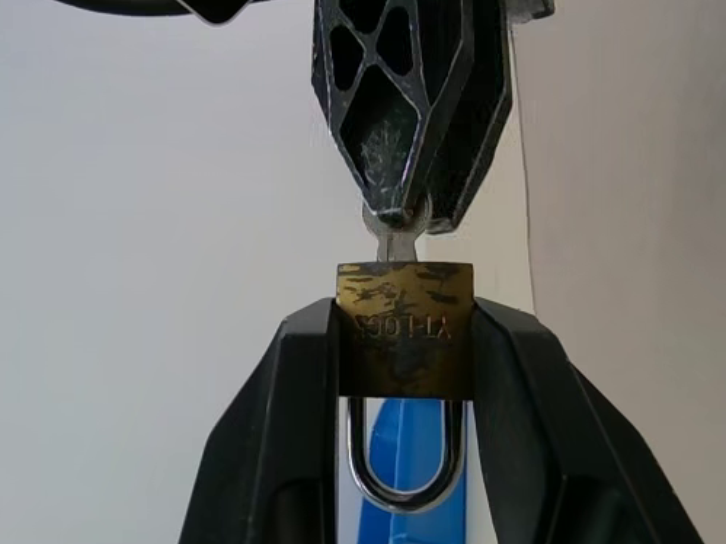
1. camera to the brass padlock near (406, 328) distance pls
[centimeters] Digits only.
9.1
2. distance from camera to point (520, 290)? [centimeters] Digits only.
43.1
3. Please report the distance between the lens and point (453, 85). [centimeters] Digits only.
8.7
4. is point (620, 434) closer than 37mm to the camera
No.
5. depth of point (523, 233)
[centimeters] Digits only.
44.7
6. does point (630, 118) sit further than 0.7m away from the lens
No.
